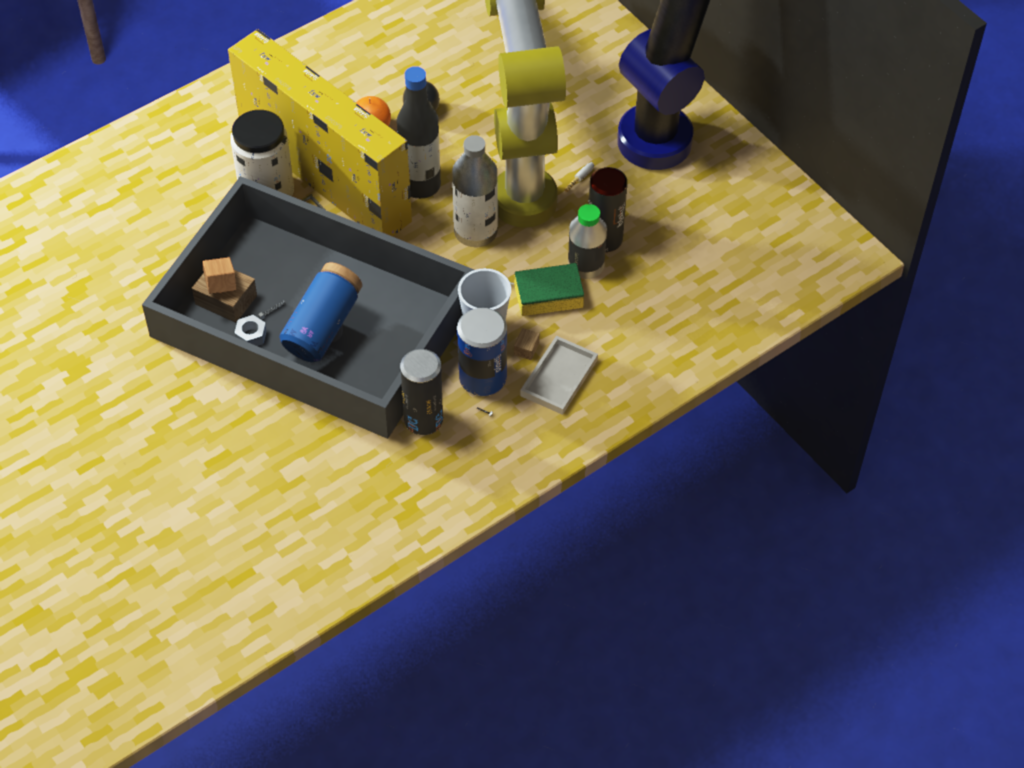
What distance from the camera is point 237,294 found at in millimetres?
2735

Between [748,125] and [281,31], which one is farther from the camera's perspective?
[281,31]

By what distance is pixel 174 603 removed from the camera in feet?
8.209

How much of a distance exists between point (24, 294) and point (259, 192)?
363 millimetres

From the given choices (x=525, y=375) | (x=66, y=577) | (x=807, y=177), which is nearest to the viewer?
(x=66, y=577)

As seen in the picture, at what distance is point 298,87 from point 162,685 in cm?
87.5

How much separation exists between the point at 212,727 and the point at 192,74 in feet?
4.635

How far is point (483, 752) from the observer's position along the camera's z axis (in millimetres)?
3051

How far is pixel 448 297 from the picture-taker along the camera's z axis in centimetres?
278.2

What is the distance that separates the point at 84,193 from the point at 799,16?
1070mm

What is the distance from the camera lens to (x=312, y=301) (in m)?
2.667

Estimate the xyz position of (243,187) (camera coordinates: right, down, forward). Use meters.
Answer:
(-0.386, -0.282, 2.814)

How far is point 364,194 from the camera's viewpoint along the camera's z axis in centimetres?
278.5

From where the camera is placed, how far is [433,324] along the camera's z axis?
2665 mm

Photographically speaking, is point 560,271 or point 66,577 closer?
point 66,577

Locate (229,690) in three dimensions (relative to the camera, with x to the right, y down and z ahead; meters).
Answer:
(-0.351, 0.381, 2.433)

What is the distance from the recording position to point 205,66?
388.7 centimetres
